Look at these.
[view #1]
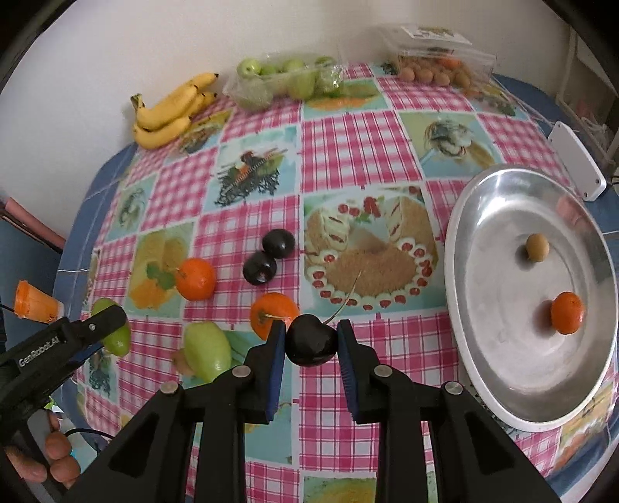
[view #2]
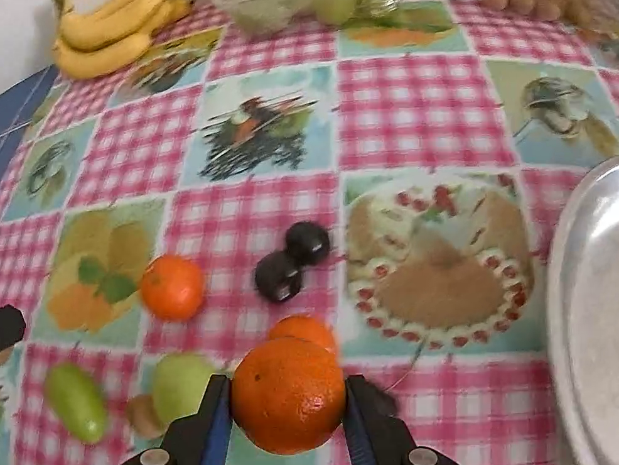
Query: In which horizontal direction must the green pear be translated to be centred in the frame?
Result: Right
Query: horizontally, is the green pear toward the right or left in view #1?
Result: Left
